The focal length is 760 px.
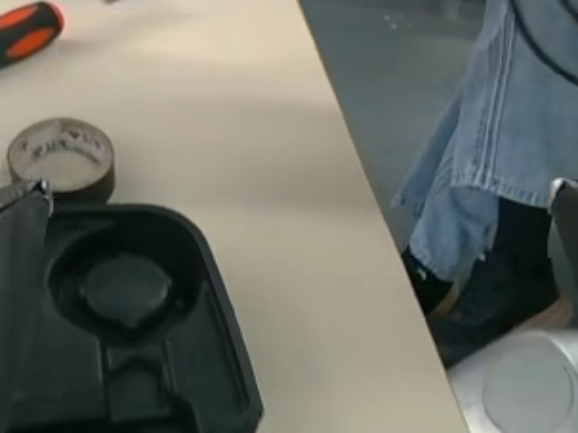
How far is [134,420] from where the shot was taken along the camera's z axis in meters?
0.26

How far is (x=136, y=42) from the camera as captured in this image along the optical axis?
1.463 feet

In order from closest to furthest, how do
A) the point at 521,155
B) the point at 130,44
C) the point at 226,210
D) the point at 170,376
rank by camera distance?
the point at 170,376
the point at 226,210
the point at 130,44
the point at 521,155

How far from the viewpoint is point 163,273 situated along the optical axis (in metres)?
0.30

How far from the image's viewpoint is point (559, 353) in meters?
0.45

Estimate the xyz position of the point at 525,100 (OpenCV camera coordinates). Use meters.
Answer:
(0.282, -0.141, 0.913)

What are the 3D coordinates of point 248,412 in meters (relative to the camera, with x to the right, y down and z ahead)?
(-0.013, 0.064, 0.252)

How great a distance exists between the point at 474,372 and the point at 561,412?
58 mm

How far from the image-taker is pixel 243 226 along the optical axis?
0.35 meters

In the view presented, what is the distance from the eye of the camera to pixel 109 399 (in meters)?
0.26

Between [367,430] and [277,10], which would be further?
[277,10]

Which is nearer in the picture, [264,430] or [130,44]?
[264,430]

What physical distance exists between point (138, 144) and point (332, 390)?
166 millimetres

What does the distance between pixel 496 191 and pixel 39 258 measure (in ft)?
2.99

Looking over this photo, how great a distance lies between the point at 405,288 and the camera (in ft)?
1.11

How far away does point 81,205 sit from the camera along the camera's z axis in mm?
309

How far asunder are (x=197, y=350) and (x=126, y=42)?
0.24m

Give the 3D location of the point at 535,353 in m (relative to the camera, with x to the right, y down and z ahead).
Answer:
(0.143, 0.079, 0.454)

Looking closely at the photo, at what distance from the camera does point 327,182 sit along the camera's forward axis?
0.38 m

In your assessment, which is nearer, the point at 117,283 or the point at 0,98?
the point at 117,283

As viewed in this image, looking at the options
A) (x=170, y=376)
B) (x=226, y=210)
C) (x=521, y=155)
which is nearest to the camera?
(x=170, y=376)

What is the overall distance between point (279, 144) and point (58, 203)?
12.2cm

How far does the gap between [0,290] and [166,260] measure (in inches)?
8.85
